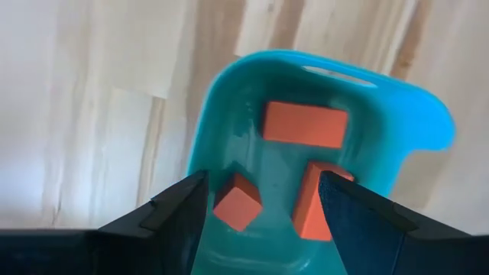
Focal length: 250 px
> Is the orange block at (x=311, y=125) on the gripper's line, within 2 inches?
(A) No
(B) Yes
B
> What's the along-axis gap between the gripper tips and the orange block at (x=311, y=125)?
(A) 3.1 inches
(B) 1.5 inches
(C) 2.1 inches
A
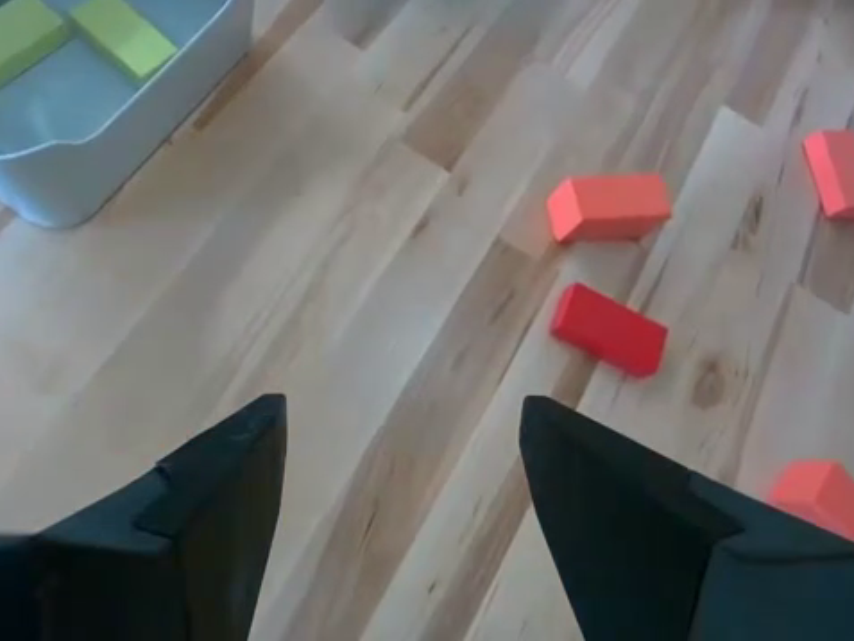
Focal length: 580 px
> What's the along-axis gap between the gripper tips and the orange block at (x=606, y=208)?
(A) 33.9 inches
(B) 4.9 inches
(C) 17.7 inches
(D) 9.3 inches
D
